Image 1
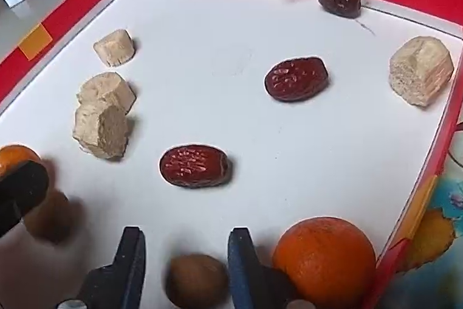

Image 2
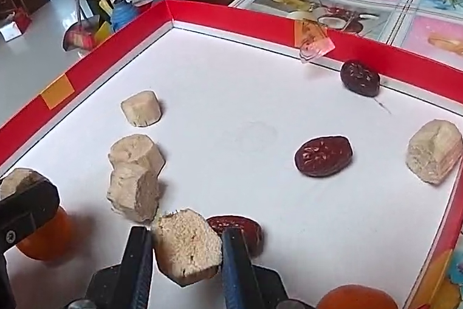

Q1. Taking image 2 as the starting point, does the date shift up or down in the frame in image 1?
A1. up

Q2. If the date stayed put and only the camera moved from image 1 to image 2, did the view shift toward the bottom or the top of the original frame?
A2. the top

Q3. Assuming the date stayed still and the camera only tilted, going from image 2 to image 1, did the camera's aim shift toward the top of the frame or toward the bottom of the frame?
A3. toward the bottom of the frame

